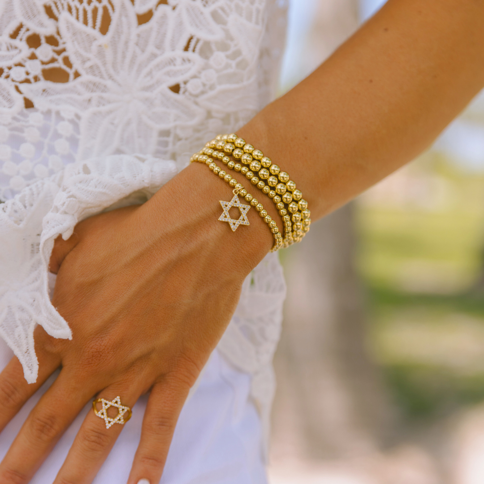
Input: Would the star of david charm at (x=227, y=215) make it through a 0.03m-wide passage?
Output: Yep
